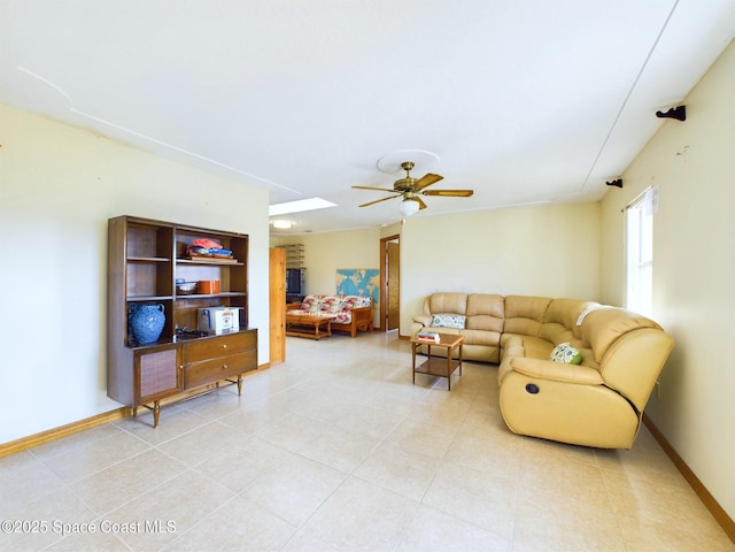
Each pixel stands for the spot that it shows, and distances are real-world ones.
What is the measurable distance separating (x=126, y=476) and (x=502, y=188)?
4648 millimetres

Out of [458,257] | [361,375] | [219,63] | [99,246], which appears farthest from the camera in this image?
[458,257]

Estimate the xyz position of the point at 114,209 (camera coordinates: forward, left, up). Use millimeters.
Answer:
(2709, 2279, 594)

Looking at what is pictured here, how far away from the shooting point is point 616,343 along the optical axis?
7.30 feet

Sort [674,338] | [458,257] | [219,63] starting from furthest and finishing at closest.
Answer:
[458,257]
[674,338]
[219,63]

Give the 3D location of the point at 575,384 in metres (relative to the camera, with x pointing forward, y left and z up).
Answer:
(2.21, -1.53, -0.80)

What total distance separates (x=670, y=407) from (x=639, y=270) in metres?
1.51

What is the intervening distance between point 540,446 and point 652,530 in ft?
2.58

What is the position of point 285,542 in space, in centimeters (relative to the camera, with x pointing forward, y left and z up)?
(146, 40, -129)

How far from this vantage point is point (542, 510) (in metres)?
1.68

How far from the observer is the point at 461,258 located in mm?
5582

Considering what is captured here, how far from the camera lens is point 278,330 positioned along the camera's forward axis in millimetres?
4480

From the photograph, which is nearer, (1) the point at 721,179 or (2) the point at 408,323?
(1) the point at 721,179

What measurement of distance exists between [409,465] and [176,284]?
2647 mm

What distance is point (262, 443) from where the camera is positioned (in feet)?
7.66

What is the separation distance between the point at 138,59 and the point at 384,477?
9.46ft

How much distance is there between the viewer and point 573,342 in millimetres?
3264

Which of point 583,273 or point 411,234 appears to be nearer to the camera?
point 583,273

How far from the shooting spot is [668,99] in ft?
6.68

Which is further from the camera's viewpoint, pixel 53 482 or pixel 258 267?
pixel 258 267

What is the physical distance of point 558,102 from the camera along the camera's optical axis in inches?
81.8

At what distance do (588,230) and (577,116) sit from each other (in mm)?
3130

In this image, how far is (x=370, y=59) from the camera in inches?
66.1
